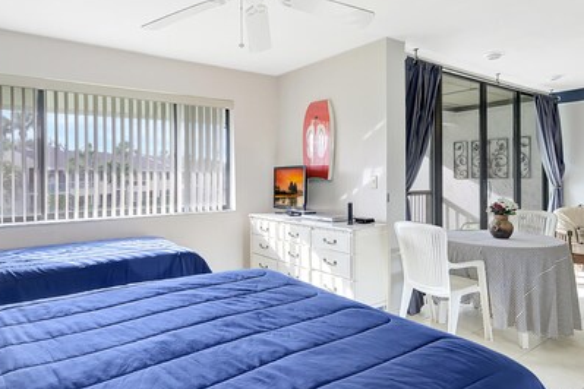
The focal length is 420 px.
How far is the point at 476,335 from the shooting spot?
339 cm

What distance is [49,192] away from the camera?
12.0 ft

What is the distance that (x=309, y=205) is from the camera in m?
4.66

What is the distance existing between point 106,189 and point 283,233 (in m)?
1.76

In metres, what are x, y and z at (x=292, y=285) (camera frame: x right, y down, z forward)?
(0.00, 0.47, 2.11)

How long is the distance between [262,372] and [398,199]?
283cm

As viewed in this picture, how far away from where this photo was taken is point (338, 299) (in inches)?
74.7

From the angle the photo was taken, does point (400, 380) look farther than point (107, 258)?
No

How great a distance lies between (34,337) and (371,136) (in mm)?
3067

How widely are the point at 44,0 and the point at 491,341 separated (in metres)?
4.09

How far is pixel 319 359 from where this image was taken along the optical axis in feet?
4.22

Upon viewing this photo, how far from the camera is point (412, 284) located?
334cm

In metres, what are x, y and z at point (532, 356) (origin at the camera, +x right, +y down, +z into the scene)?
(1.70, 1.15, 2.99)

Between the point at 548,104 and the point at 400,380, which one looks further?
the point at 548,104

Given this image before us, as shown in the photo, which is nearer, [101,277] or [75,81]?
[101,277]

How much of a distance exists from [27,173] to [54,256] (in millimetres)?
1015

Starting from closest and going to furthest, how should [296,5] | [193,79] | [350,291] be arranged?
[296,5] < [350,291] < [193,79]

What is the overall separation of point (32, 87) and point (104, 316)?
2.74m

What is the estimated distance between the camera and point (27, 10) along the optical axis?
299 centimetres

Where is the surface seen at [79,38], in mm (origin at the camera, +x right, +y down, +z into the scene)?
(-1868, -1367, 3614)

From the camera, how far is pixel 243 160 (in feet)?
15.4

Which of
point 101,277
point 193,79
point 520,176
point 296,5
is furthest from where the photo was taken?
point 520,176

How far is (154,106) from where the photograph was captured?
421 cm
